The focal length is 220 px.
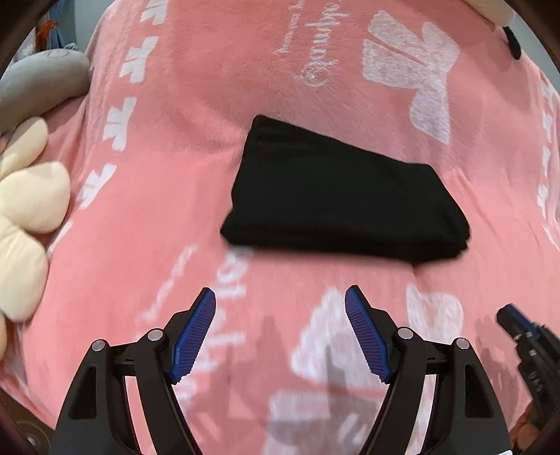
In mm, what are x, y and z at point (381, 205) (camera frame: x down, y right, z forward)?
(-34, 117, 233)

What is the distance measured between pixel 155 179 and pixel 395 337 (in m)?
0.370

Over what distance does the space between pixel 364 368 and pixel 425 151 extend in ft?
1.224

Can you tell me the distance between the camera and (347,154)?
0.290m

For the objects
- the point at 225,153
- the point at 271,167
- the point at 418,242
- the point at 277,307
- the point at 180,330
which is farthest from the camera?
the point at 225,153

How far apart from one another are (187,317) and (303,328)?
4.73 inches

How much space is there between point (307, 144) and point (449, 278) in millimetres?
272

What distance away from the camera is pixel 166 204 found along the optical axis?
0.270 m

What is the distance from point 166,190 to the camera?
0.290 meters

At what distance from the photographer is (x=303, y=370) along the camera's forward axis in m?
0.154

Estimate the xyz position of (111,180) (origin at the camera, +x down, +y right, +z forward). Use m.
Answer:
(-0.106, -0.331, 0.321)

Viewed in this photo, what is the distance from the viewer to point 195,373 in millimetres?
142

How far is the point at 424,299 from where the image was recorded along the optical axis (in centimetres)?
21.9

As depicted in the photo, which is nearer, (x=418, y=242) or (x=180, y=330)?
(x=180, y=330)

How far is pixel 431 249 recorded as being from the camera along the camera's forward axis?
0.218 m

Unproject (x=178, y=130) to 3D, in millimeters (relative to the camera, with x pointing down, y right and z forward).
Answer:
(-189, -186, 331)

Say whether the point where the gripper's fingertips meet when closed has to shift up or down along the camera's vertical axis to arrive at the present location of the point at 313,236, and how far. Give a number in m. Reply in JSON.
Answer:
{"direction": "up", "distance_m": 0.033}

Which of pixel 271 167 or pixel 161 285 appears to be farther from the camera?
pixel 271 167

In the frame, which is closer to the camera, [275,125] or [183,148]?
[275,125]

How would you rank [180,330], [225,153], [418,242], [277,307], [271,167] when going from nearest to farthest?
[180,330] < [277,307] < [418,242] < [271,167] < [225,153]

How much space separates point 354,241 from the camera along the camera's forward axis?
212mm

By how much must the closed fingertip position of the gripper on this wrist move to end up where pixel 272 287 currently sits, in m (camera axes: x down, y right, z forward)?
(0.015, -0.008, 0.071)

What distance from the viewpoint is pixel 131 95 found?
298 millimetres

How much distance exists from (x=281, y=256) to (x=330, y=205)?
2.89 inches

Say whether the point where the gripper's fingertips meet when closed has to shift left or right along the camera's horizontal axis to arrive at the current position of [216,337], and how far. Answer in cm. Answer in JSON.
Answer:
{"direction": "left", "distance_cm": 5.5}

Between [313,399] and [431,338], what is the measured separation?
0.517ft

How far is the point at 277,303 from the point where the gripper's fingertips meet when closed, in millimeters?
67
